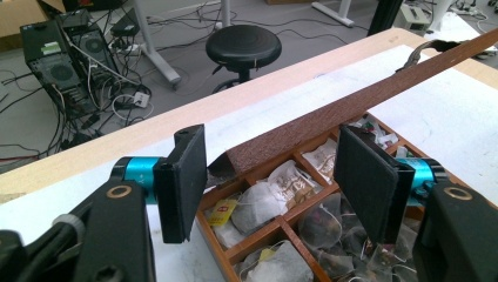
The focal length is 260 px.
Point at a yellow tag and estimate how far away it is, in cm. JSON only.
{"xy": [226, 205], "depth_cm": 25.6}
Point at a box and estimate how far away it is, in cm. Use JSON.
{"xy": [281, 229], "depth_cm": 23.6}
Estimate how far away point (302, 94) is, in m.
0.446
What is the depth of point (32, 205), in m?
0.302
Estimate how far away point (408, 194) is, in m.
0.074
